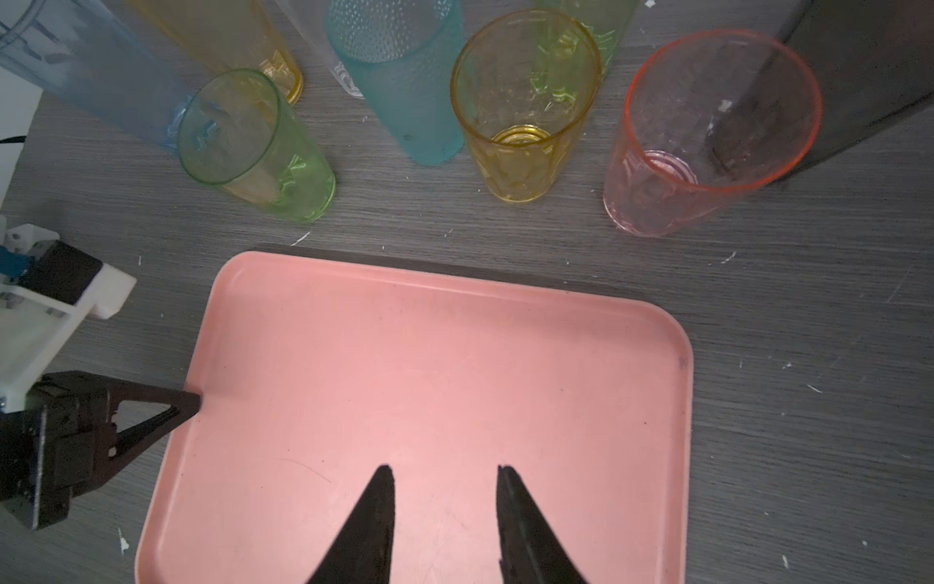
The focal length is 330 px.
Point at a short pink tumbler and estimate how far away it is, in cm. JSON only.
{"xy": [721, 114], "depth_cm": 20.2}
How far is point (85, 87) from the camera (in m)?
0.263
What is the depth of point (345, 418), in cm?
26.1
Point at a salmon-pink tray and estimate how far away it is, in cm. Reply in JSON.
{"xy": [358, 368], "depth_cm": 26.7}
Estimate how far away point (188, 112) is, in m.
0.231
